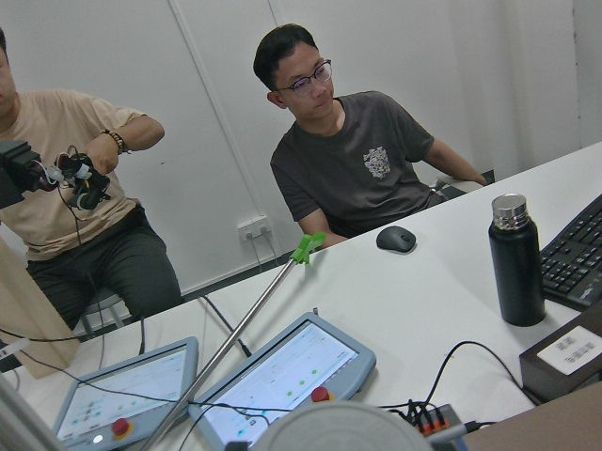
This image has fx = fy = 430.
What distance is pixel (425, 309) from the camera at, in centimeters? The camera is 80.8 cm from pixel (425, 309).
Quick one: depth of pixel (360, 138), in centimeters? Roughly 140.6 cm from the viewpoint.
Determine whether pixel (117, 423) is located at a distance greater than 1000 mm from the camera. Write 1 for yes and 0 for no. 0
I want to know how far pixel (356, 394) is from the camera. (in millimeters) The depth is 691 mm.
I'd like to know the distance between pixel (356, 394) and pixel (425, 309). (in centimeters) About 21.6 cm apart.
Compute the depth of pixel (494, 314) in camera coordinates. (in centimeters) Roughly 74.2 cm.
